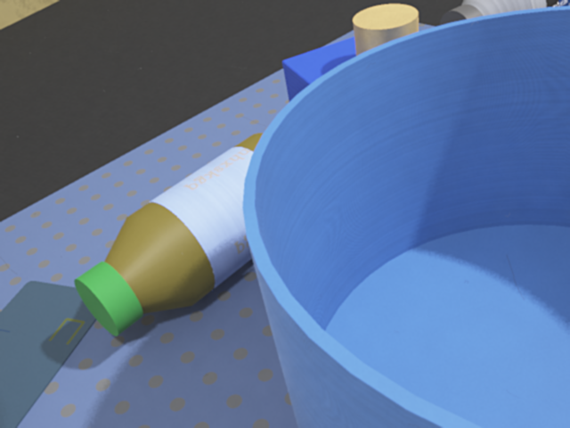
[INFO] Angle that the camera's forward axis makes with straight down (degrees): 53
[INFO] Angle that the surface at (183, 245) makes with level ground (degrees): 51
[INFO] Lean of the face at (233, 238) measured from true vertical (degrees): 14
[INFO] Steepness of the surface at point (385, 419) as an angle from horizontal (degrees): 90
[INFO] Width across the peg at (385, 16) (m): 0.031
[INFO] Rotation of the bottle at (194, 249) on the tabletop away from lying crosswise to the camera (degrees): 46
